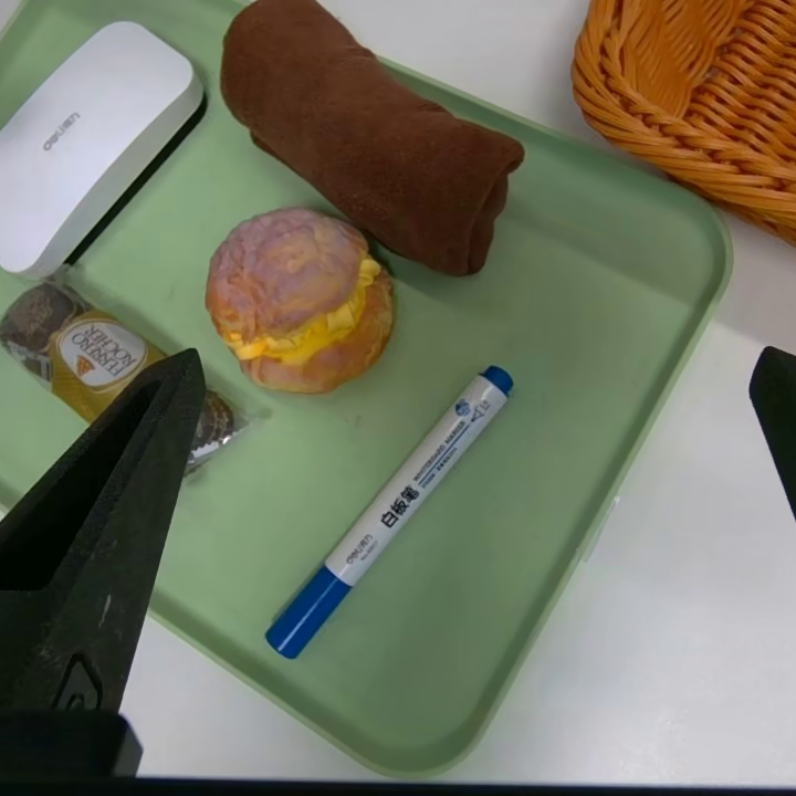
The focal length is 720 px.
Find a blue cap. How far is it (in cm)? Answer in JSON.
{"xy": [312, 606], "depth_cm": 28.7}
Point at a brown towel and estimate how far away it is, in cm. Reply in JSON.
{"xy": [410, 167], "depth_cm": 26.9}
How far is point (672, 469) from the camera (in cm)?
29.4
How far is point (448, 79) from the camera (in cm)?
34.2
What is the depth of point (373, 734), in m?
0.288
